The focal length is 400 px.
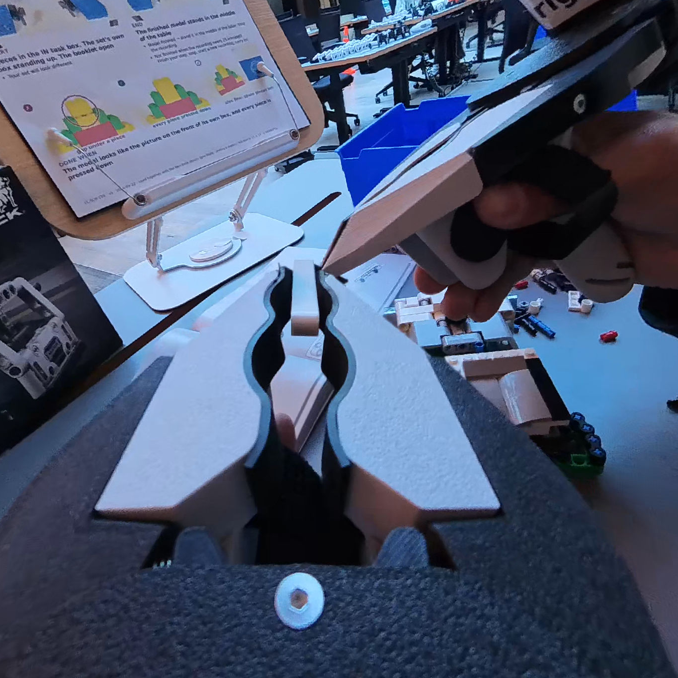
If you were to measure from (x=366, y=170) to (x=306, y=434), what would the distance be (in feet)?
1.058

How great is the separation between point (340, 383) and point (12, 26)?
1.492ft

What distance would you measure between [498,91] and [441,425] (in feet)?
0.526

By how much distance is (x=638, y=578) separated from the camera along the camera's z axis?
20.1 cm

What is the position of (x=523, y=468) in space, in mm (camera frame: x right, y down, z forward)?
(32, 22, 75)

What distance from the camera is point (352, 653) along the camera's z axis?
47 millimetres

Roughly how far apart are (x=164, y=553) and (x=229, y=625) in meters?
0.017

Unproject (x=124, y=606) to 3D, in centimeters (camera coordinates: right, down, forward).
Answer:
(-2.6, 3.2, 4.8)

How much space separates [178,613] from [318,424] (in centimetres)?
24.8

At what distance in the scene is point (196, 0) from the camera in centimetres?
40.5

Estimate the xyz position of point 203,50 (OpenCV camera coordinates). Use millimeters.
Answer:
(-147, -312, 407)

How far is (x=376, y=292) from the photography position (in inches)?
15.93

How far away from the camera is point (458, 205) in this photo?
0.144 meters

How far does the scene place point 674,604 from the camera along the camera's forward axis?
0.193 metres

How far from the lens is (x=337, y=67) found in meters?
3.048

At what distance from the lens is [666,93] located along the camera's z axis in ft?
9.498

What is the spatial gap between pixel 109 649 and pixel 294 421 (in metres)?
0.236

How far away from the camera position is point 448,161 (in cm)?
13.9
